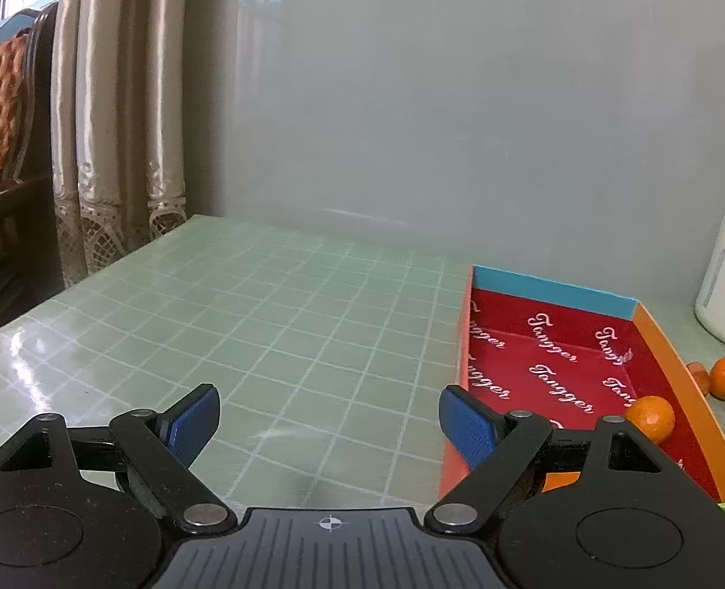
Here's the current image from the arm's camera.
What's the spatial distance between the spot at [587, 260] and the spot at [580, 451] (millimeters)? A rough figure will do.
503
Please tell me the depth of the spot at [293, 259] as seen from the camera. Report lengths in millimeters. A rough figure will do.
471
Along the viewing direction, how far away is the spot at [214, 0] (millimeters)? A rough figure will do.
501
